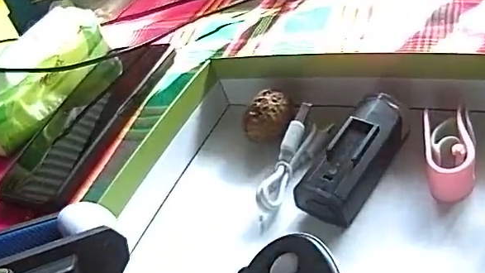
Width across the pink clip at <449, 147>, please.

0.9 inches.

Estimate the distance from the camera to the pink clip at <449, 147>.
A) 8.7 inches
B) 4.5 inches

A) 8.7 inches

